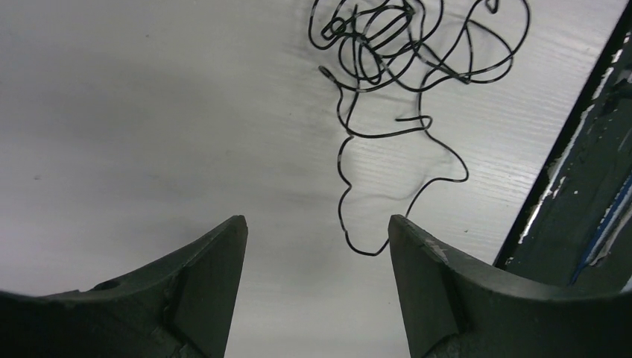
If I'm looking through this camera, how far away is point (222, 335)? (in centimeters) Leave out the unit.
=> 11.0
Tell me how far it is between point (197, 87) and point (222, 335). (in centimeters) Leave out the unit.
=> 10.4
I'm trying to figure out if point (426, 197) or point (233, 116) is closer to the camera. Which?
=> point (233, 116)
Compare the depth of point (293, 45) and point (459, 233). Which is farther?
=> point (459, 233)
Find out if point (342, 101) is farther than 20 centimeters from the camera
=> no
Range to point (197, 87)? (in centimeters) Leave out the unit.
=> 14.5
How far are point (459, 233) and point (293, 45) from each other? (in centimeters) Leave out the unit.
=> 15.2
